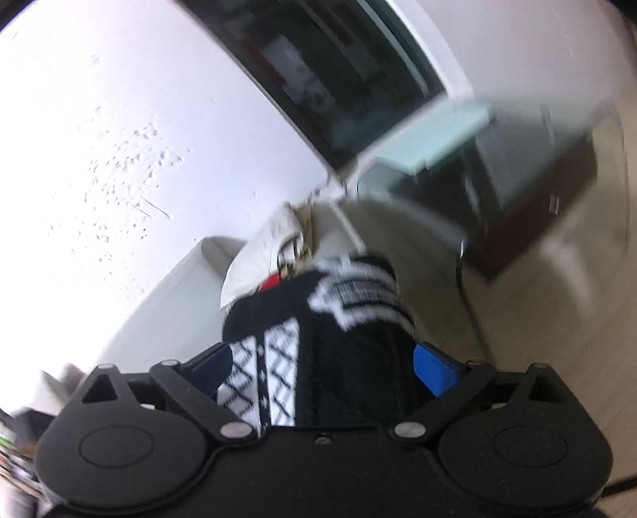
pixel [485, 167] depth (from camera) = 42.5 centimetres.
camera-to-pixel [552, 188] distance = 35.6 centimetres.
pixel [185, 234] distance to camera = 74.4 centimetres.
pixel [202, 206] camera range = 71.7 centimetres.
pixel [179, 208] camera distance = 70.7 centimetres.
est. distance pixel [570, 246] to pixel [179, 208] = 89.8 centimetres.
direct distance pixel [552, 188]–pixel [276, 250] = 47.4 centimetres.
pixel [570, 246] range from camera = 40.6 centimetres.
